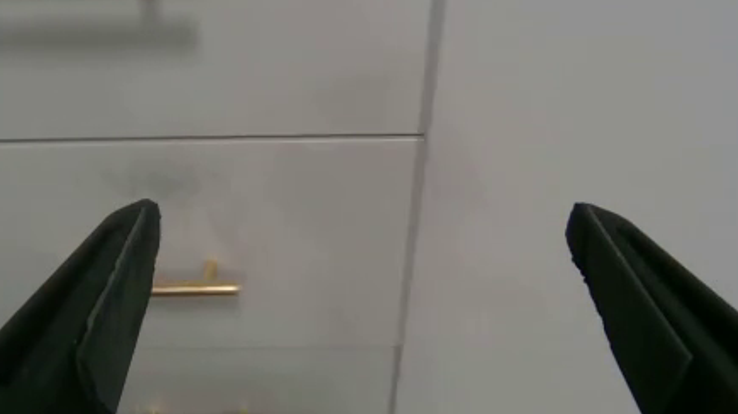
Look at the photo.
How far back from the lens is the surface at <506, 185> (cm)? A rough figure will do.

~40 cm.

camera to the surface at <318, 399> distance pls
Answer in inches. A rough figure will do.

~22 in.

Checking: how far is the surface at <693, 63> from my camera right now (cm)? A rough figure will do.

~35 cm.

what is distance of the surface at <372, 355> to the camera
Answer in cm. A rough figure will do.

~52 cm.

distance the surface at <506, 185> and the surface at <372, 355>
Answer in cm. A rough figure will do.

~22 cm.

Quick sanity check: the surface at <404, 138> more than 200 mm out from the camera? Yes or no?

Yes.

